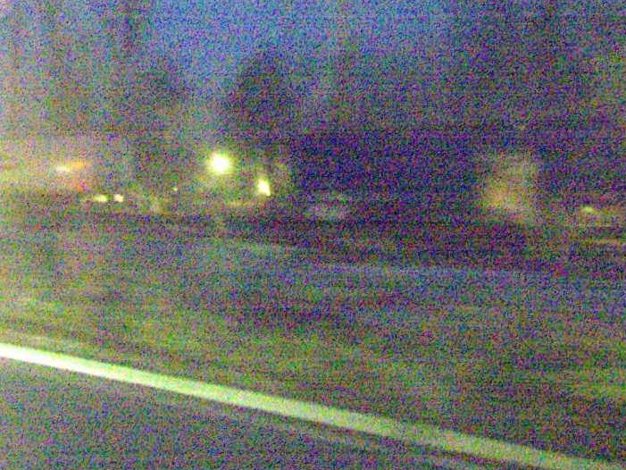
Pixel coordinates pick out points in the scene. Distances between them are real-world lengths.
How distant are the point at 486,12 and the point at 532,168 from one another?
53.5 ft

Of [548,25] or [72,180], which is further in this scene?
[72,180]

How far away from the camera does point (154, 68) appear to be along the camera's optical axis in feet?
189

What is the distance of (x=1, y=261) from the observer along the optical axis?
12.7m

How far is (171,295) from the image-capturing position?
29.0 ft

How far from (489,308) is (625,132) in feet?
74.7

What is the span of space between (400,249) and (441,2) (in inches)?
1402

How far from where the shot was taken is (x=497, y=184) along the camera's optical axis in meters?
27.5

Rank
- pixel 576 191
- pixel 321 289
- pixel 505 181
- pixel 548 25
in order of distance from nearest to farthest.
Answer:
1. pixel 321 289
2. pixel 505 181
3. pixel 576 191
4. pixel 548 25

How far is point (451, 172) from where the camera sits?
107 ft

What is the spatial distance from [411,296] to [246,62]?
4794 cm

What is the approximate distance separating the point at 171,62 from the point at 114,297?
50.0 meters

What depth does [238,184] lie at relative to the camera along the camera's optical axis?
6488 cm

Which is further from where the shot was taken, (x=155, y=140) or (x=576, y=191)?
(x=155, y=140)

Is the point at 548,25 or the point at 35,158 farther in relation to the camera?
the point at 35,158

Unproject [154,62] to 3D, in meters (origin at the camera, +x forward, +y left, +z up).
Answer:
(57.09, 10.33, 10.91)

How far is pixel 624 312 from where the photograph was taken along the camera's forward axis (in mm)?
7755

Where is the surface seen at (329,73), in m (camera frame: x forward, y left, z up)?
(60.08, -1.05, 10.68)

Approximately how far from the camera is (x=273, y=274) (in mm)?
10414

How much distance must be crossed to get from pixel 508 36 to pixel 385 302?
116 feet

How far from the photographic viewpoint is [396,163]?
33.9 metres

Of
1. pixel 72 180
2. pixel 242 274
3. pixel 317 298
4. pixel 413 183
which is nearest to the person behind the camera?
pixel 317 298

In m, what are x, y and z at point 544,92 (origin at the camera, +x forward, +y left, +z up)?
(41.62, -10.68, 6.44)
